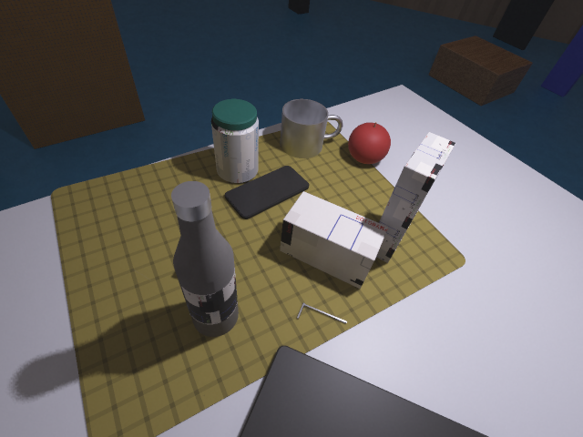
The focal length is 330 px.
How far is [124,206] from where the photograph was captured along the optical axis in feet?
1.809

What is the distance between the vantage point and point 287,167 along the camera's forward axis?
0.634 m

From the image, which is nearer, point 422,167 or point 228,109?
point 422,167

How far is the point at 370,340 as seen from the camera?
1.452ft

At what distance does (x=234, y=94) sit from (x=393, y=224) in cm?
168.9

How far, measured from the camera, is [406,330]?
457 millimetres

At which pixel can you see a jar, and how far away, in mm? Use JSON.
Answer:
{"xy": [235, 139], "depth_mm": 528}

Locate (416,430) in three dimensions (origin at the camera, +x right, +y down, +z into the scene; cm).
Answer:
(13.8, 23.3, 36.8)

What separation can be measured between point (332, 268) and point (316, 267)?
0.029 m

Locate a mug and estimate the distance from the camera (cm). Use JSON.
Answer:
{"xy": [305, 135], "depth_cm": 62.6}

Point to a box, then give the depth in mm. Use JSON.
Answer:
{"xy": [332, 238], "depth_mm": 447}

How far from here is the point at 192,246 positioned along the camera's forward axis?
0.298 meters

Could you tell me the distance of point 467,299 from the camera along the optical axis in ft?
1.624

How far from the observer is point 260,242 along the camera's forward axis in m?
0.527

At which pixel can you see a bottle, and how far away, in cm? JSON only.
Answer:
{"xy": [204, 262], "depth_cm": 31.0}

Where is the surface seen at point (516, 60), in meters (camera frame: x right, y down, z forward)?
(1.393, -0.976, 2.064)

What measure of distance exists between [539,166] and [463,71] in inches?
30.07

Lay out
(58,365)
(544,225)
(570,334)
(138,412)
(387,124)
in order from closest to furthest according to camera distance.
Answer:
(138,412), (58,365), (570,334), (544,225), (387,124)

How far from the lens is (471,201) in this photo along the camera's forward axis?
63.2 centimetres

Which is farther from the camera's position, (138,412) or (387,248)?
(387,248)

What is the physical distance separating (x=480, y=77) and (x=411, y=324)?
6.801 ft
